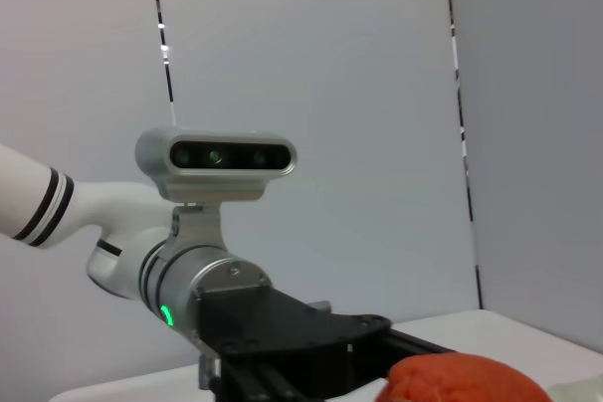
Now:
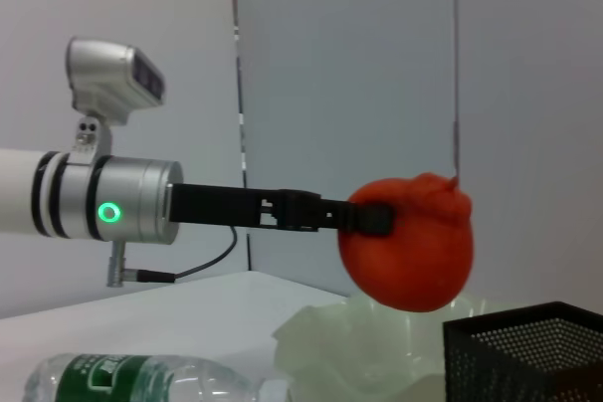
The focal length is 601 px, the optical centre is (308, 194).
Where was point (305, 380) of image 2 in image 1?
out of view
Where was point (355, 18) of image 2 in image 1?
[596, 39]
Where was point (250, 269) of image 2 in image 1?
[481, 307]
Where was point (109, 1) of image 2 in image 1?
[332, 50]
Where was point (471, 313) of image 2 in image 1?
out of view
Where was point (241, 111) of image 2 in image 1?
[463, 138]
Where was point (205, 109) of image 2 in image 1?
[426, 144]
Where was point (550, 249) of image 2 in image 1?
out of view
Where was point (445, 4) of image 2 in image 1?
out of view
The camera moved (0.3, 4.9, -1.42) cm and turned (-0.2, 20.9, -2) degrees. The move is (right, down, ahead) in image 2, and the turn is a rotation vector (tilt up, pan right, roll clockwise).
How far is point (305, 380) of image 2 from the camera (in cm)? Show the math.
Same point in image 1: out of view, so can't triangulate
Depth ≈ 40.6 cm
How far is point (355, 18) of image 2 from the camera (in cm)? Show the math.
Same point in image 1: (596, 39)
Lens distortion: small
With the camera's turn undone = (596, 39) rotated by (0.2, -20.9, 2) degrees = (362, 57)
Parallax in y = 57 − 18 = 39 px
Pixels from centre = 57 − 194 = -137 px
Depth = (focal length × move down − pixels from centre × move ahead) / parallax = (601 × 4.9 − (-137) × (-1.42)) / 39 = (2944.9 − 194.54) / 39 = 2750.36 / 39 = 70.5 cm
